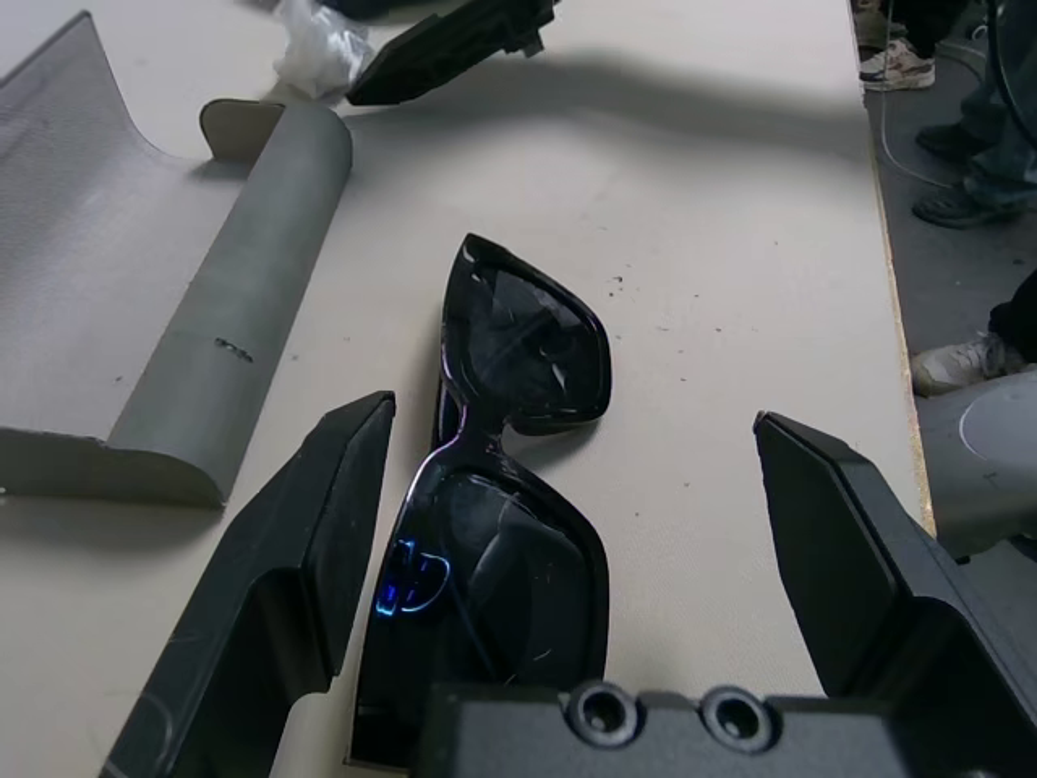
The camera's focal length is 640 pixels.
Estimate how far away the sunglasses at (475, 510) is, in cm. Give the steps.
Physical size ≈ 4.6 cm
Opposite edges: (406, 496), (596, 535)
Size in the image = sqrt((596 - 406)^2 + (535 - 496)^2) = 194 px
Depth = focal length * physical size / size in the image = 640 * 4.6 / 194 = 15.2 cm
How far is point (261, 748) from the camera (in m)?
0.078
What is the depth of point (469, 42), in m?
0.264
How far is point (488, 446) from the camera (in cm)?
15.0
